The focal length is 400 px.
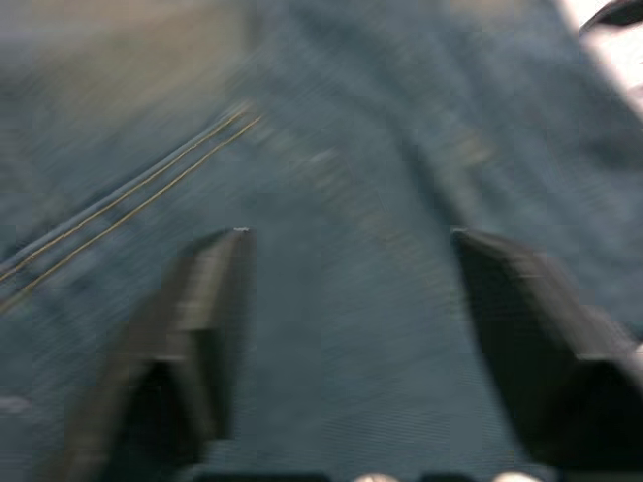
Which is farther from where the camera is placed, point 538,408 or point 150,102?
point 150,102

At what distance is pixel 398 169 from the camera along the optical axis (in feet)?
0.622

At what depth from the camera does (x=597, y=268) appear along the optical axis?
22.2 cm

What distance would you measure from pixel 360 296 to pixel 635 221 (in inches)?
8.72

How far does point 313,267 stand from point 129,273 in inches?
2.51

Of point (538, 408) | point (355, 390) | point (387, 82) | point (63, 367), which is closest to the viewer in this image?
point (538, 408)

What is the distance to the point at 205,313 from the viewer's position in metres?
0.063

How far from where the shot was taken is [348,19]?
0.714ft

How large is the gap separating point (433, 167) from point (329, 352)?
0.361 ft

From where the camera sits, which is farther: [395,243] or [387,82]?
[387,82]

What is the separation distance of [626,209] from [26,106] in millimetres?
328

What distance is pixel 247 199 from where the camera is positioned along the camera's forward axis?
5.99 inches

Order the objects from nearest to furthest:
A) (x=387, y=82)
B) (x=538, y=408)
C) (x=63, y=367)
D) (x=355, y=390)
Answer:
1. (x=538, y=408)
2. (x=63, y=367)
3. (x=355, y=390)
4. (x=387, y=82)

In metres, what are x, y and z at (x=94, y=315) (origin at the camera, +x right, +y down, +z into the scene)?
(-0.069, 0.024, 0.123)

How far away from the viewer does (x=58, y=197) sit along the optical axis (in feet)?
0.422

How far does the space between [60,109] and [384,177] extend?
130mm

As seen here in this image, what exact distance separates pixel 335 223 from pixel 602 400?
0.115 meters

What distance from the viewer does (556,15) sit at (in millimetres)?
338

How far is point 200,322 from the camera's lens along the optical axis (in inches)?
2.42

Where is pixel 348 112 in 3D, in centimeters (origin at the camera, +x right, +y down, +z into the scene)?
(1.4, -6.1, 19.2)

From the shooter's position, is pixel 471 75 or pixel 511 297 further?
pixel 471 75

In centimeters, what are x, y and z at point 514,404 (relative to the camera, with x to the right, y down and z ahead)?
(3.5, 2.9, 6.9)

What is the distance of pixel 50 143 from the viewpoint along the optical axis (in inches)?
5.23
